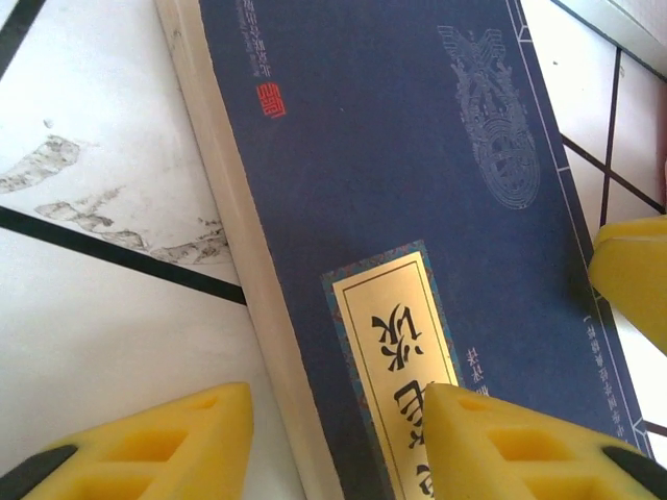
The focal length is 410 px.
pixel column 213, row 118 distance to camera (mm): 93
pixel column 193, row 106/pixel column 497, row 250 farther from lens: pixel column 497, row 250
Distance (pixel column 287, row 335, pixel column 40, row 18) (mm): 85
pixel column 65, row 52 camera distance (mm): 87
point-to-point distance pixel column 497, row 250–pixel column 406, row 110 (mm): 51
